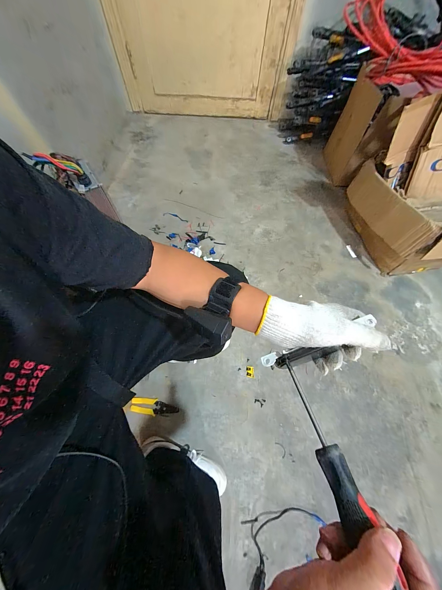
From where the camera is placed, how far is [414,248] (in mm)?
774

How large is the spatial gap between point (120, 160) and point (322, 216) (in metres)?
1.173

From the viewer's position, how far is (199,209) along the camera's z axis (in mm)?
1071

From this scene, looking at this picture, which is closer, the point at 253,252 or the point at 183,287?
the point at 183,287

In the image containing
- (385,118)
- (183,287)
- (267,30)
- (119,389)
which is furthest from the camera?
(267,30)

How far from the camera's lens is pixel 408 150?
74.0 cm

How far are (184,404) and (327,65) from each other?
1.671m

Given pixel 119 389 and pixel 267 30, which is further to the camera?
pixel 267 30

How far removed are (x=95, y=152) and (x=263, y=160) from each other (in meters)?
0.922

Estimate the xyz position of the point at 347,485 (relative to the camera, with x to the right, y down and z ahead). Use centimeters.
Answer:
(12.2, 18.3, 20.0)

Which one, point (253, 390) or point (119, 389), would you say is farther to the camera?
point (253, 390)

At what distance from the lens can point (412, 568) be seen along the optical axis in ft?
0.554

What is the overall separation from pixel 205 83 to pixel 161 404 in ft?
5.461

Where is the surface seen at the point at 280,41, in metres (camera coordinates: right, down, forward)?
(0.289, -1.237, 1.017)

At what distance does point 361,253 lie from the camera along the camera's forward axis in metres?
0.989

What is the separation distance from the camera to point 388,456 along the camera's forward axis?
2.250 ft

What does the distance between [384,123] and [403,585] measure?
4.314 feet

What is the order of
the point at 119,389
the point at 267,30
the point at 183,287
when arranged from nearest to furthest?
the point at 183,287 → the point at 119,389 → the point at 267,30

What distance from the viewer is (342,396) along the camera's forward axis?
29.82 inches

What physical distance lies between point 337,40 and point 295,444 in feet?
5.602

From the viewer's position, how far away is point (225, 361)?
78.7cm

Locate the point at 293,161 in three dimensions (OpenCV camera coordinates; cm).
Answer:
(42.1, -77.8, 121.7)

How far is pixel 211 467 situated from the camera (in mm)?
633
